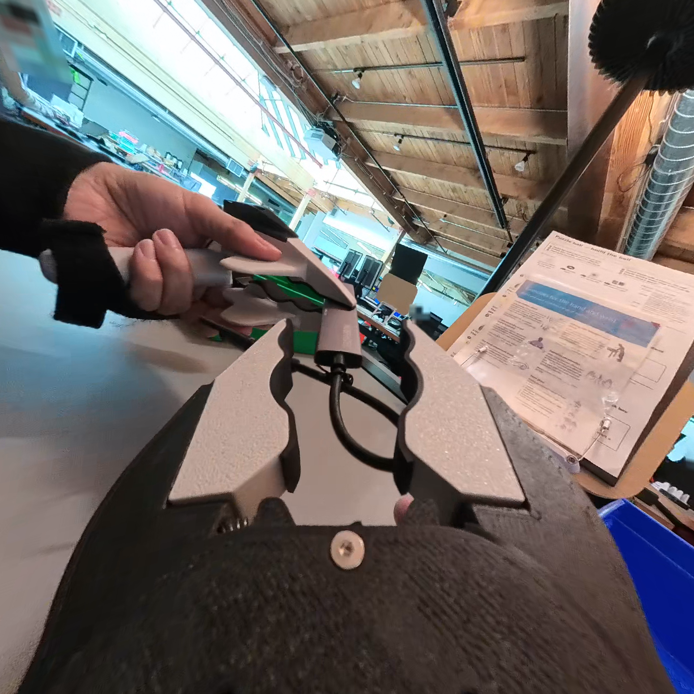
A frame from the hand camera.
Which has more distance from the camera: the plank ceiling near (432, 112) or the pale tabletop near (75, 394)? the plank ceiling
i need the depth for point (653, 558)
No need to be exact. 31 centimeters
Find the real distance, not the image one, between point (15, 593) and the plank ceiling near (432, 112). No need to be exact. 520 centimeters
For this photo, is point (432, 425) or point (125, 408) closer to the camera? point (432, 425)
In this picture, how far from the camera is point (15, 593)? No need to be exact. 10 centimeters
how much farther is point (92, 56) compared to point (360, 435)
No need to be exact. 415 centimeters
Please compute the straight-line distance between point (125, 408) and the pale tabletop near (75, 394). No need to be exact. 3 centimeters
